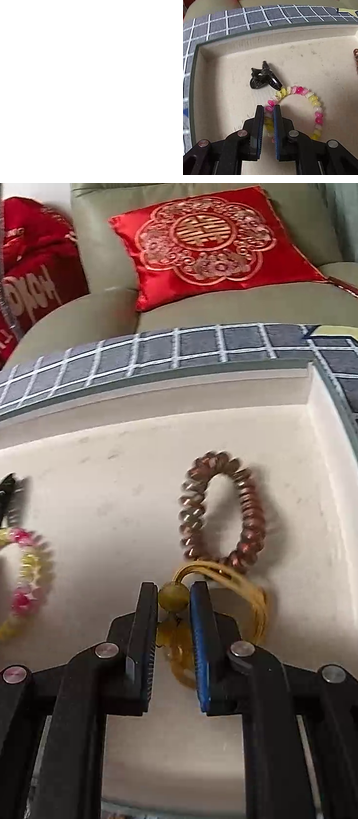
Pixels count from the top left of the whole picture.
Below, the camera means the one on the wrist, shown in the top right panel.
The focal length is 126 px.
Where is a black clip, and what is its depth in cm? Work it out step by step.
Location: (263, 77)
Endpoints: (252, 88), (274, 73)
Apparent size = √((274 − 252)² + (88 − 73)²) = 27 px
Physical size ≈ 3.0 cm
Distance = focal length × physical size / apparent size = 126 × 3.0 / 27 = 14.0 cm
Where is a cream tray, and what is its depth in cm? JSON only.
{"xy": [308, 43], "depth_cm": 18.8}
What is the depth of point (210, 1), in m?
0.407
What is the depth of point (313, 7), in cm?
26.4
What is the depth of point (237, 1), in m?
0.523
